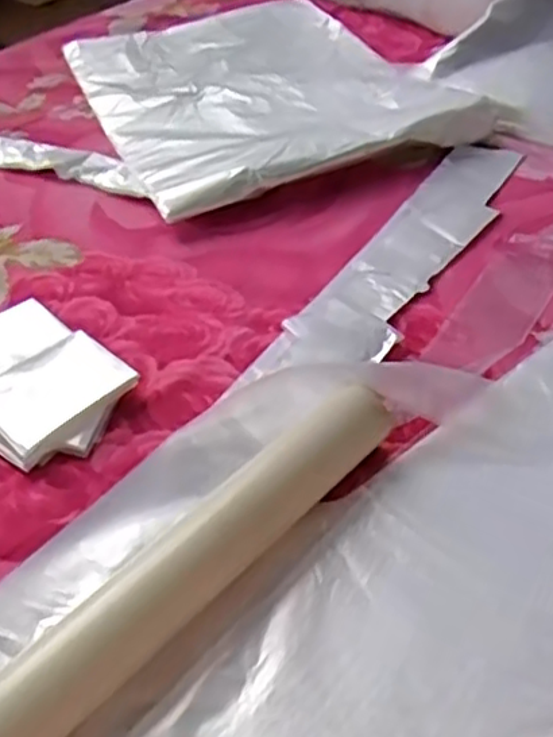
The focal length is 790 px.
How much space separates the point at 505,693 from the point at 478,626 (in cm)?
3.1

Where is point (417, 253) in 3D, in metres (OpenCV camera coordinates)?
(0.104, -0.086, 0.585)

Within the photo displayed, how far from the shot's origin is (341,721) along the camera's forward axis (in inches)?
13.82

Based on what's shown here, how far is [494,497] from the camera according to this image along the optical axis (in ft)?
1.40

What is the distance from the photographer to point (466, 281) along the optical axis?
0.56 metres

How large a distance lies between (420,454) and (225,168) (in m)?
0.29

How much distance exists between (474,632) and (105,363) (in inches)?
10.13

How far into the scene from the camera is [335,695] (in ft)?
1.18

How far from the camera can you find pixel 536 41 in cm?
75.4

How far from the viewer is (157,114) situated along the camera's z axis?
0.73m

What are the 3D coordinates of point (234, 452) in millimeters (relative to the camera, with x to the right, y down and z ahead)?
(-24, 48, 451)

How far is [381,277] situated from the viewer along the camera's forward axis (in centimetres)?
56.5

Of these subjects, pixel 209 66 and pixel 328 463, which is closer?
pixel 328 463

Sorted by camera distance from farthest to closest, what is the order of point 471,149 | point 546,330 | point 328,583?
1. point 471,149
2. point 546,330
3. point 328,583

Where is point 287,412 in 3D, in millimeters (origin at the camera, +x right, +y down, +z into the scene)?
(7, 25, 465)

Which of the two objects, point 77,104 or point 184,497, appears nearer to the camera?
point 184,497

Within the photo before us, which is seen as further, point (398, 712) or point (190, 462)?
point (190, 462)

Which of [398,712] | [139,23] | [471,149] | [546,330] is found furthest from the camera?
[139,23]

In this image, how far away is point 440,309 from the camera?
0.54 meters

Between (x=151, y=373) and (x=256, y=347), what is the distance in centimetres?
7.1

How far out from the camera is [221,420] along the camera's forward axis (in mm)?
460

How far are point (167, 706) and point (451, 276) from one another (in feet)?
1.13

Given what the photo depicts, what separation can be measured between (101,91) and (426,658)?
62.6 cm
